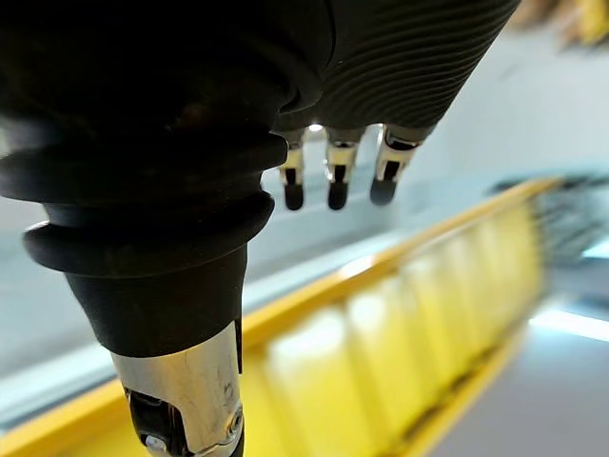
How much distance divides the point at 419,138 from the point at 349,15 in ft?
0.248

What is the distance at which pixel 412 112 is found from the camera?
0.105 m

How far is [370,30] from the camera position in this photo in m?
0.070

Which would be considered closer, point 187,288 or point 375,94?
point 187,288

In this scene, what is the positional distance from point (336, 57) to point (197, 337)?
8.2 cm

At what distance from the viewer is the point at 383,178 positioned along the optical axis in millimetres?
169

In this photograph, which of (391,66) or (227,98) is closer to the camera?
(227,98)

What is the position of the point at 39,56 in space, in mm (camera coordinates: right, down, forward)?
(-35, -25, 39)

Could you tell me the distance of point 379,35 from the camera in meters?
0.072

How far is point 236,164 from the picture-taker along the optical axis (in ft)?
0.202

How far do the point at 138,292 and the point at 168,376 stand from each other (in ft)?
0.083

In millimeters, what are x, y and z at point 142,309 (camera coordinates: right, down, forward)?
(-35, 16, 65)

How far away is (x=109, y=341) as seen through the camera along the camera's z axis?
0.234 ft

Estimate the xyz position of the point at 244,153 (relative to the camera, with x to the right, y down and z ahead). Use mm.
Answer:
(-11, -19, 63)

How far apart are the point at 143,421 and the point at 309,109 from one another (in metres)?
0.112

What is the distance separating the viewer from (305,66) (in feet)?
0.216

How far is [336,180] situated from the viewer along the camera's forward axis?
0.588 feet

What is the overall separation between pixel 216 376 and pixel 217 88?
0.074 meters

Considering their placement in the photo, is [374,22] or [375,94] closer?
[374,22]

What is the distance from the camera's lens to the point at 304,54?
0.062m
